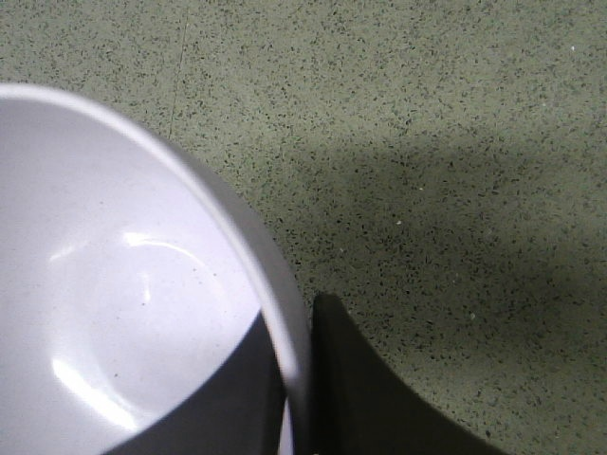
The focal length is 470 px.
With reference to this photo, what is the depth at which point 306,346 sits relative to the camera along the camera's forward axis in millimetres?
97

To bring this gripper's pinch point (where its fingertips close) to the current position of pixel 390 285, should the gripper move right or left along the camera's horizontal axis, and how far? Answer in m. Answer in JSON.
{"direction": "right", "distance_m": 0.053}

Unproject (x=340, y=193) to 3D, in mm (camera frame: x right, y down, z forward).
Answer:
(24, -12, 309)

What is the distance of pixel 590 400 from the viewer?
0.258m

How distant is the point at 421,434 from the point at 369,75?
0.294 m

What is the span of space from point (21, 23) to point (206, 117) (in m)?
0.190

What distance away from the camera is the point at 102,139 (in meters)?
0.120

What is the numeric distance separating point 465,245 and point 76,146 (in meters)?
0.231

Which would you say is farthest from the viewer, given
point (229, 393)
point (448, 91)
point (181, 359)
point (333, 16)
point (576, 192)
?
point (333, 16)

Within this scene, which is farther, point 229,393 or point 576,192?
point 576,192

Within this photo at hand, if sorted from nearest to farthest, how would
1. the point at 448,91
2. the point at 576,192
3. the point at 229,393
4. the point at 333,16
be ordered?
1. the point at 229,393
2. the point at 576,192
3. the point at 448,91
4. the point at 333,16

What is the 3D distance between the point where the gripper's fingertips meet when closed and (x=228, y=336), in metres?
0.040

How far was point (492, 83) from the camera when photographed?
31.2 cm

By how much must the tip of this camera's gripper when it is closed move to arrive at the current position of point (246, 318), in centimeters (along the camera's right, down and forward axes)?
(-1.8, 0.3, 2.6)

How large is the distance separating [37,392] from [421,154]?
24.4cm

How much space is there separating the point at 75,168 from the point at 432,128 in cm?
23.6

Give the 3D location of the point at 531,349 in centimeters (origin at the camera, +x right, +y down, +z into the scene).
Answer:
(12.9, 7.8, 26.9)

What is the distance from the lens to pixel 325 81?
33.1cm

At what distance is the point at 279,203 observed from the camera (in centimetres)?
31.4

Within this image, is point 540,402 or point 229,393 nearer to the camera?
point 229,393

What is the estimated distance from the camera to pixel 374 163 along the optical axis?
0.311 metres

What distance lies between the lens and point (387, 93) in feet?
1.057

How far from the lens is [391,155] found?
31.1 centimetres

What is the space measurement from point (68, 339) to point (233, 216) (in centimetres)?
10.5

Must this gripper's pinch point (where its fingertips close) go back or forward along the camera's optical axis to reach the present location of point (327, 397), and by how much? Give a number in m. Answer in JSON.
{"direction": "back", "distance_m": 0.041}

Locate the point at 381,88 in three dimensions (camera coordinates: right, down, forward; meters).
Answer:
(0.054, -0.085, 0.323)
